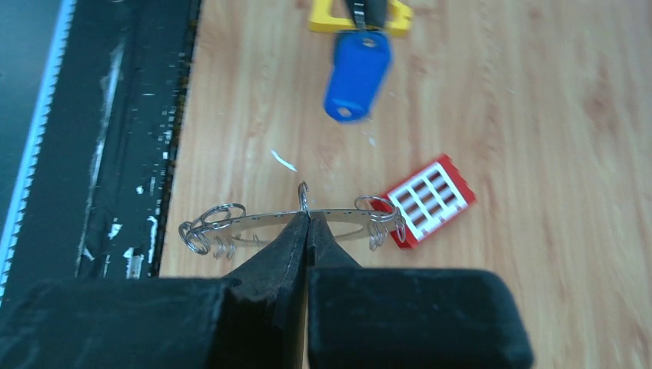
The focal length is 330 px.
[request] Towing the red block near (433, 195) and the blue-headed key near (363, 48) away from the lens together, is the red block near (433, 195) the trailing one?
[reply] no
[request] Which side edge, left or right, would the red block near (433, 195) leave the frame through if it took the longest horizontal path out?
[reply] left
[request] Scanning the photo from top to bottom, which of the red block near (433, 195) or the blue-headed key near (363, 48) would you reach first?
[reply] the blue-headed key
